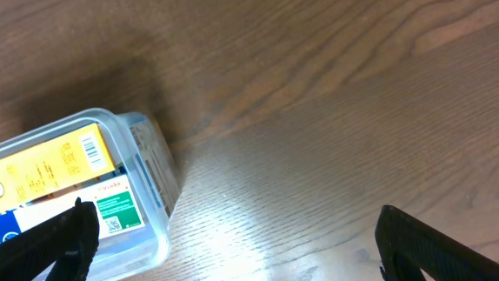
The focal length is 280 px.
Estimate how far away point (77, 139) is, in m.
0.22
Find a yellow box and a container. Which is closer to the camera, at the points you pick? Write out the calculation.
Yellow box: at (69, 159), depth ~ 21.9 cm
Container: at (133, 250), depth ~ 25.7 cm
Comparison: 21.9 < 25.7
Closer: yellow box
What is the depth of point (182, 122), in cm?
30.1
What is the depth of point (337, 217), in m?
0.31
